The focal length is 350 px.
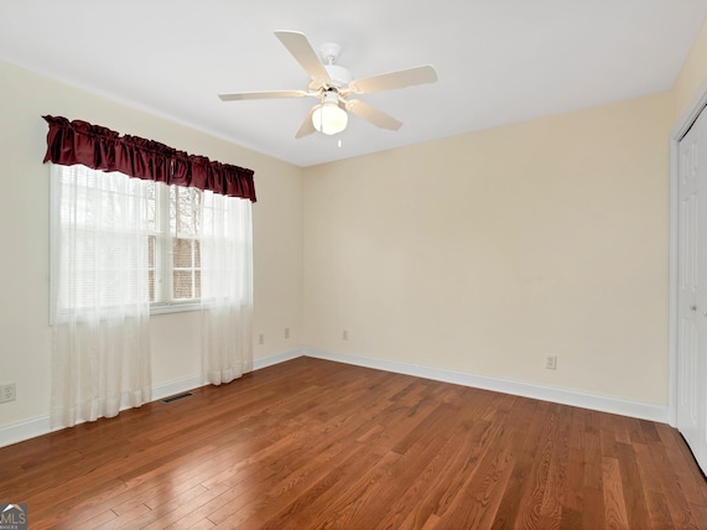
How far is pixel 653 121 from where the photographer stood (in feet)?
9.57

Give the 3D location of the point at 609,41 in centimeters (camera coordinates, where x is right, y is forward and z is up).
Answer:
(159, 222, 139)

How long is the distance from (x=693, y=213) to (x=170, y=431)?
13.1 feet

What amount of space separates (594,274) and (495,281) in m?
0.82

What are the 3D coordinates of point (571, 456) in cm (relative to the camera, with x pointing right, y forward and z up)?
(143, 234, -125)

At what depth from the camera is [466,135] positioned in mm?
3745

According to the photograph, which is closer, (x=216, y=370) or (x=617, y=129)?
(x=617, y=129)

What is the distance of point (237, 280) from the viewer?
3882 mm

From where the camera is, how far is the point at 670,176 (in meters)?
2.82

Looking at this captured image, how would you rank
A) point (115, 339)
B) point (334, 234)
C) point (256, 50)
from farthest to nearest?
point (334, 234)
point (115, 339)
point (256, 50)

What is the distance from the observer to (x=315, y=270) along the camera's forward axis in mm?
4870

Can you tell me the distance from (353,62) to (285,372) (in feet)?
10.7

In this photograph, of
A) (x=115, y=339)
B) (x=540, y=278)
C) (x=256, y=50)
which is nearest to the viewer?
(x=256, y=50)

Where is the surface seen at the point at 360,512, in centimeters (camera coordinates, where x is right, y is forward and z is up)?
(4, 178, -125)

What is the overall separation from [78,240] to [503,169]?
381cm

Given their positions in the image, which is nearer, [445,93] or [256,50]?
[256,50]

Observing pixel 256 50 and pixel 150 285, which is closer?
pixel 256 50

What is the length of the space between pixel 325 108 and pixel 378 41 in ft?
1.74

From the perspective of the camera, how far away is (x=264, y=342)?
4.35 m

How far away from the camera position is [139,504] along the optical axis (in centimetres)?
179

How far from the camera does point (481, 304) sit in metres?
3.66

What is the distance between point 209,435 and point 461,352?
8.32 ft

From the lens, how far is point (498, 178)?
3574 mm
